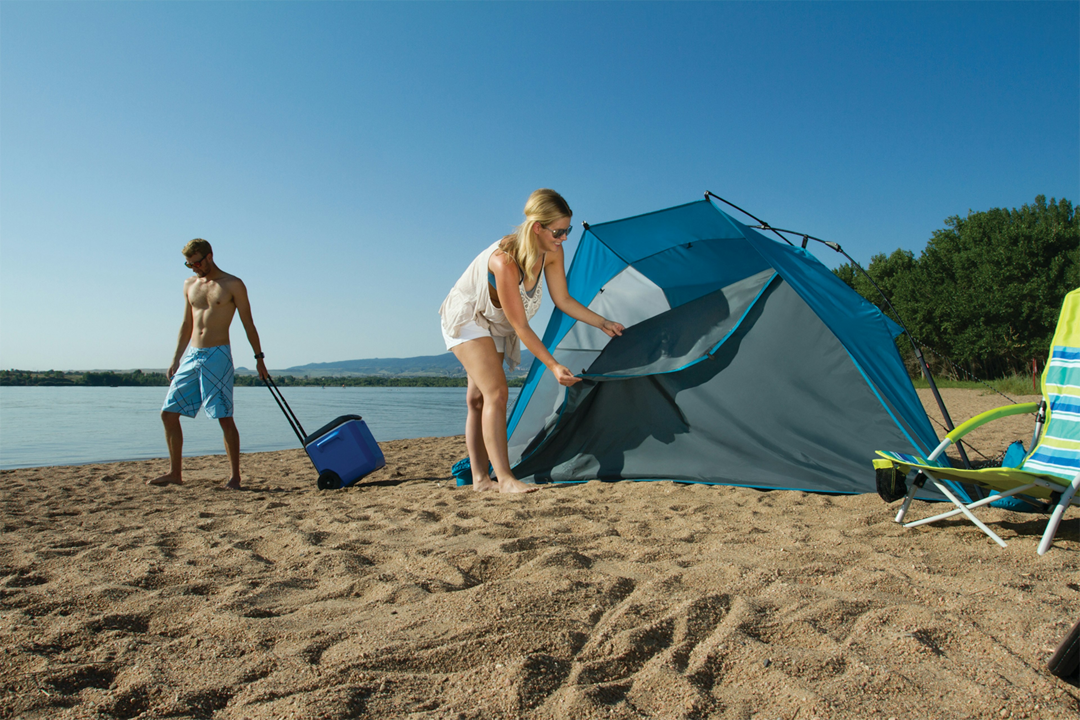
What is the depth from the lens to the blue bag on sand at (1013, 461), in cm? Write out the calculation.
Edges: (1017, 440), (1028, 512)
Real span across the line of sight ≈ 32.9 cm
Span in pixels = √((1028 − 1017)² + (512 − 440)²) = 73 px
Focal length ≈ 610 px
Distance = focal length × real span ÷ span in pixels = 610 × 32.9 ÷ 73 = 274.9 cm
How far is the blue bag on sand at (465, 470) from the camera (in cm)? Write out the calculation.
Edges: (456, 484), (491, 464)
Real span across the line of sight ≈ 24.5 cm
Span in pixels = √((491 − 456)² + (484 − 464)²) = 40 px
Distance = focal length × real span ÷ span in pixels = 610 × 24.5 ÷ 40 = 373.6 cm
